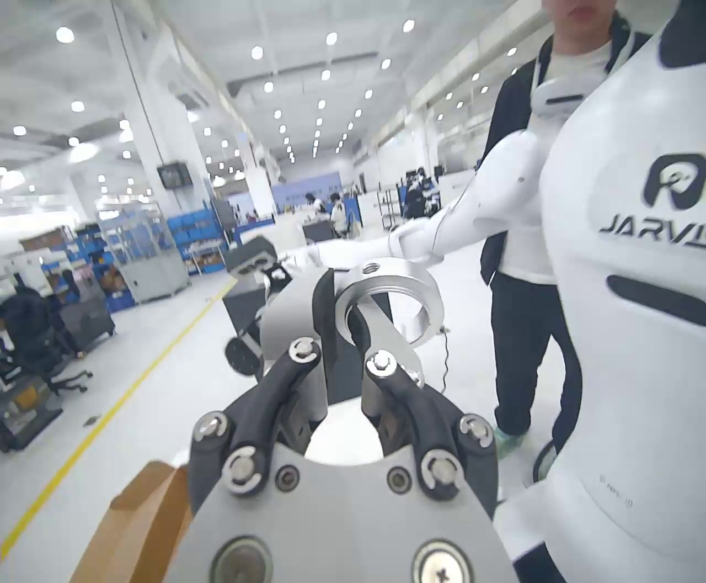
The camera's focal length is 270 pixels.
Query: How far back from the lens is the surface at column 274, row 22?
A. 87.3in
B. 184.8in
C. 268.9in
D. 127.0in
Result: B
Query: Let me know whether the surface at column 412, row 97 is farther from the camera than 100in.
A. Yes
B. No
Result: A
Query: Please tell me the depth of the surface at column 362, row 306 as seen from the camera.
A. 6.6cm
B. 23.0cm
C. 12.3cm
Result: C
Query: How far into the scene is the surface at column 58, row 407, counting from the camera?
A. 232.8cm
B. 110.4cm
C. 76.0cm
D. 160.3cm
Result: A
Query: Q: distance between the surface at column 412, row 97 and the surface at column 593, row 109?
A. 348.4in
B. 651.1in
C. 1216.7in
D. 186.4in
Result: A
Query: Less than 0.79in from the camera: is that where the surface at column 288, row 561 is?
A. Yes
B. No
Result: B
